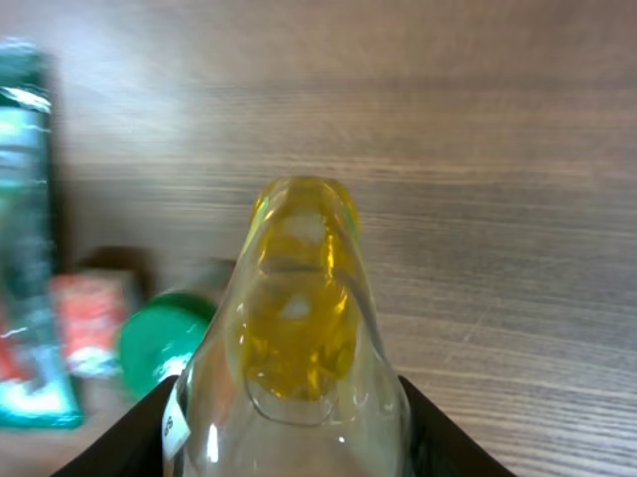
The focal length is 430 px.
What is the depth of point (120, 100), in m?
0.284
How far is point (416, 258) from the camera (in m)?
0.261
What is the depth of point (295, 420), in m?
0.068
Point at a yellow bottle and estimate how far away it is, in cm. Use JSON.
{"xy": [286, 409], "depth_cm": 6.9}
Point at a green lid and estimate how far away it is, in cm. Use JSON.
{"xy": [162, 332], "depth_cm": 21.6}
